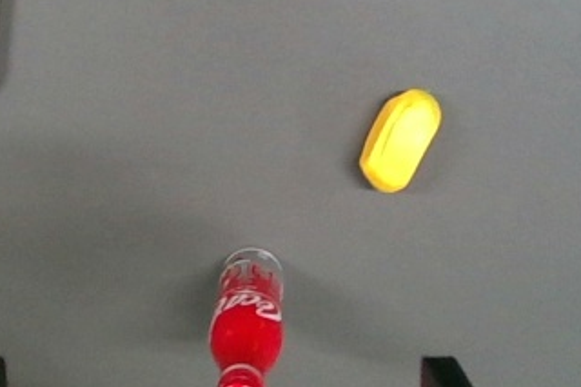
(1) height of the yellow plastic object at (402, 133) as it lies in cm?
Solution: Around 4.7 cm
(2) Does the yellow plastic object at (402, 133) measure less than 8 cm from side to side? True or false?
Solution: True
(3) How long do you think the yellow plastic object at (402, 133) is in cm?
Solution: Around 8.0 cm
